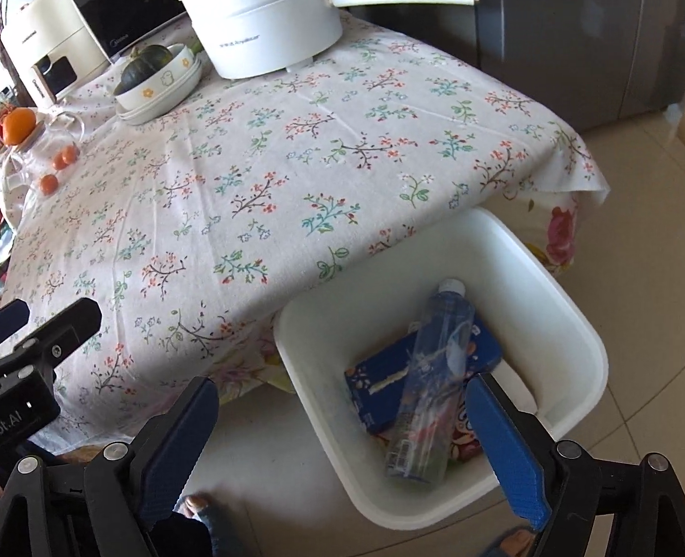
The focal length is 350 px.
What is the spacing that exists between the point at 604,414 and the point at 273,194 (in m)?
0.542

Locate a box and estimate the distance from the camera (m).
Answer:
(381, 385), 0.406 m

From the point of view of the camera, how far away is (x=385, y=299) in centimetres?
38.8

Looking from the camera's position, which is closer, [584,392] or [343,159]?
[584,392]

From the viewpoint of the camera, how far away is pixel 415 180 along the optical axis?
269 millimetres

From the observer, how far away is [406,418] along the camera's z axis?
1.048 ft

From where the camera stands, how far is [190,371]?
0.270 m

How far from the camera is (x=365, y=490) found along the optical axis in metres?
0.215

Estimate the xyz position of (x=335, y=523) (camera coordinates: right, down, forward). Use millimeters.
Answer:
(-10, 348, 412)

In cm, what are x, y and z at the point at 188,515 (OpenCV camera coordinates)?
(-24.7, 37.8, 42.7)

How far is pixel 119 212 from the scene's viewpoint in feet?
1.208

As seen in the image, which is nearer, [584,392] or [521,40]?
[584,392]

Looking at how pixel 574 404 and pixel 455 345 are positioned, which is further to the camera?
pixel 455 345

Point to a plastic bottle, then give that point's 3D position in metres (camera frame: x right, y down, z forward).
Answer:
(432, 376), at (0.095, 0.103, 0.352)

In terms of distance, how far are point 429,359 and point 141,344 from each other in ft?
0.944

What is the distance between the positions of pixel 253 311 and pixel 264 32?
0.371 metres

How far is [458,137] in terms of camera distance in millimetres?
287

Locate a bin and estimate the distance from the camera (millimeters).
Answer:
(573, 320), 232 millimeters

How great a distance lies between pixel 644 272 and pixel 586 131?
390 mm

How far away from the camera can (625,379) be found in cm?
40.1
